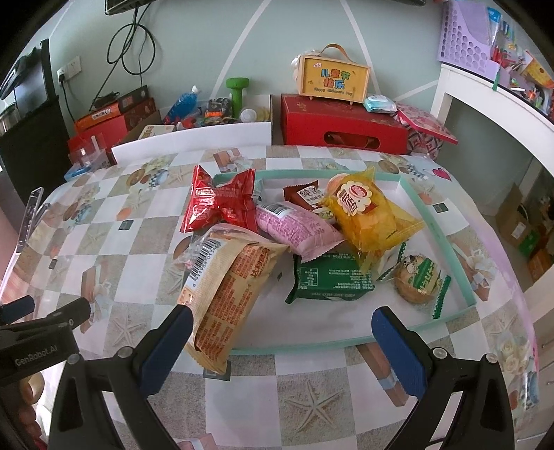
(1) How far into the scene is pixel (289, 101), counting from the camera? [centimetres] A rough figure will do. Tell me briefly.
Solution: Seen from the camera, pixel (289, 101) lies at a depth of 55 centimetres.
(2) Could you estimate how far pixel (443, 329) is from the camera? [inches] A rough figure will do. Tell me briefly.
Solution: The estimated depth of pixel (443, 329) from the camera is 6 inches.
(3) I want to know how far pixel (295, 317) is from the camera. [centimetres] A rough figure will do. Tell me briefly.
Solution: Looking through the camera, pixel (295, 317) is about 18 centimetres away.
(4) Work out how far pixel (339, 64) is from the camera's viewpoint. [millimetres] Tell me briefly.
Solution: Pixel (339, 64) has a depth from the camera of 472 millimetres.
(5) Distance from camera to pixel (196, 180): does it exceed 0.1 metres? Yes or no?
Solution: yes
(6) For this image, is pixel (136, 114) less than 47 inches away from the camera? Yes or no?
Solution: yes
